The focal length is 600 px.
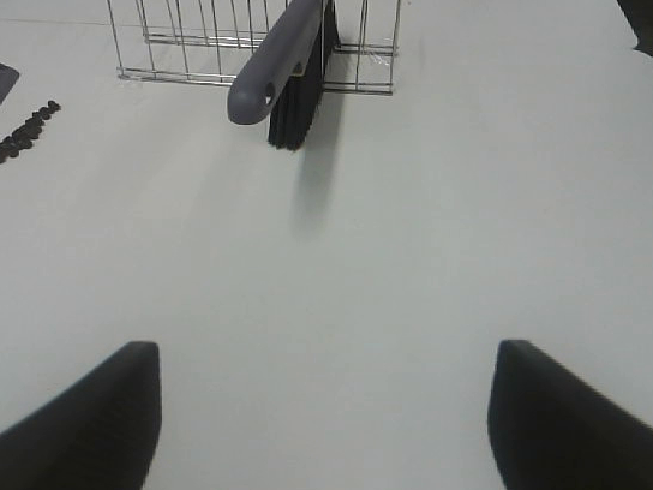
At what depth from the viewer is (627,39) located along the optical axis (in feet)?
2.330

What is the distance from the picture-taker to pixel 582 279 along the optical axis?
1.510 ft

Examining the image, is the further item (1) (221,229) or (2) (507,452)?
(1) (221,229)

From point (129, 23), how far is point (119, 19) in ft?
0.057

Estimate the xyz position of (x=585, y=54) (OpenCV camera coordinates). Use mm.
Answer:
(296, -218, 687)

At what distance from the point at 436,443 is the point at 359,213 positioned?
0.206 metres

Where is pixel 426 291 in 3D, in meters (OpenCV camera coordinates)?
(0.075, 0.035, 0.452)

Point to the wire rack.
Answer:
(195, 31)

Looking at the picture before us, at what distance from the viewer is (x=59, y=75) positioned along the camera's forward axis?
0.649m

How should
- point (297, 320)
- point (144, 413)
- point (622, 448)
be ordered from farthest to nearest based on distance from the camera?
point (297, 320), point (144, 413), point (622, 448)

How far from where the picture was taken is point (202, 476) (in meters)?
0.358

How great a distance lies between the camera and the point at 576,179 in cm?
53.9

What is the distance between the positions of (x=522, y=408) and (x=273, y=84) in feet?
1.136

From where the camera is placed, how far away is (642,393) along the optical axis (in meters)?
0.396

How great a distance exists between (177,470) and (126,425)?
0.284 metres

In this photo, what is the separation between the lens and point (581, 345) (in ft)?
1.376

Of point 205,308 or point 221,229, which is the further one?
point 221,229

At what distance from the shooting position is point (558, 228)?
1.631 feet
